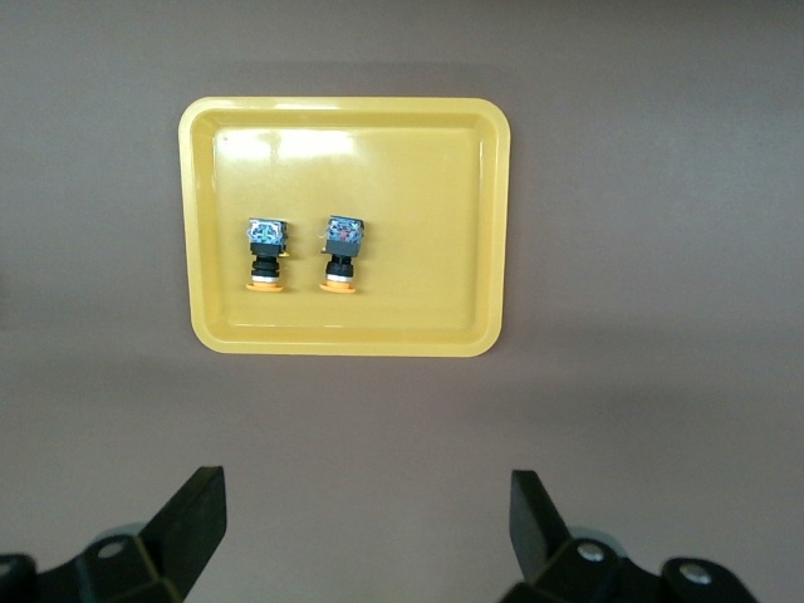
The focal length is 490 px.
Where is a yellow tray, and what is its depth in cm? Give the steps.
Position in the image: (411, 166)
Endpoints: (185, 227), (505, 227)
Size in pixels = 505 - 185 = 320 px
Physical size ~ 33.2 cm
Depth = focal length * physical size / size in pixels = 490 * 33.2 / 320 = 50.8 cm
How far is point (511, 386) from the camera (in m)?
0.553
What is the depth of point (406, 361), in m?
0.551
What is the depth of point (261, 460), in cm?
57.7
